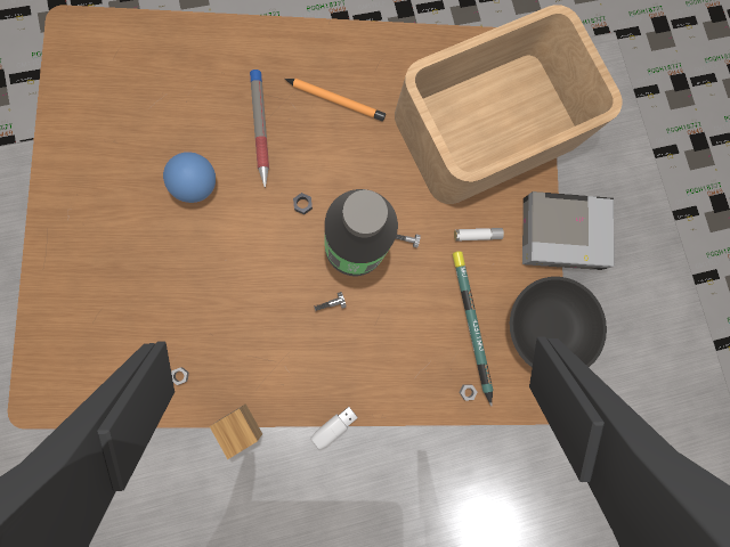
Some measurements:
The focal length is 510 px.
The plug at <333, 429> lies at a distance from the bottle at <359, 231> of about 18.5 centimetres.
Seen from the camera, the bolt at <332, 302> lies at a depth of 44.2 centimetres.
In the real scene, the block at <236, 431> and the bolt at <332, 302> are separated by 13.0 centimetres, point to point.
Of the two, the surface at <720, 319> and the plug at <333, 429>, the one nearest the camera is the plug at <333, 429>.
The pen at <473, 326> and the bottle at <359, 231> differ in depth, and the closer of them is the bottle.
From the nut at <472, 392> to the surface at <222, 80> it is 36.6 centimetres.
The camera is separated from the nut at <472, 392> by 44.7 centimetres.
